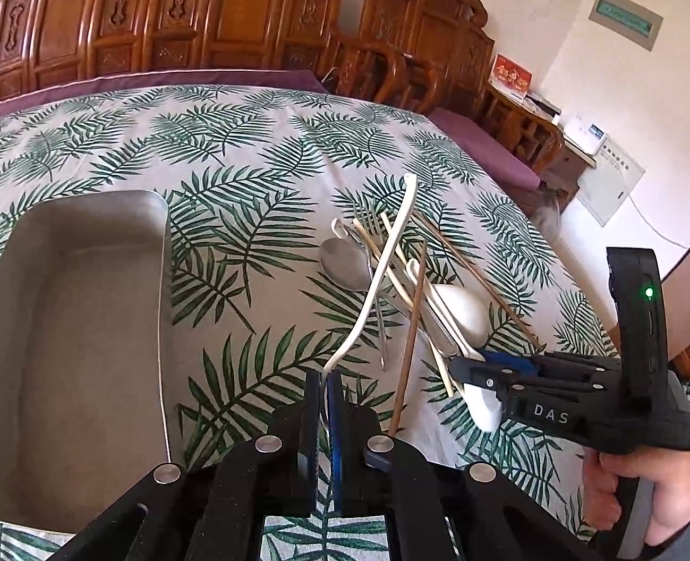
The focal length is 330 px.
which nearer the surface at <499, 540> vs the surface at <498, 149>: The surface at <499, 540>.
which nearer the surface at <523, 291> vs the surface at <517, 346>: The surface at <517, 346>.
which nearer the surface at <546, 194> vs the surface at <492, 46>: The surface at <492, 46>.
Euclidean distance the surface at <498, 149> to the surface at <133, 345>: 1327 millimeters.
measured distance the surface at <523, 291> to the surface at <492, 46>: 1558 millimeters.
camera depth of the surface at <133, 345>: 171 millimeters.
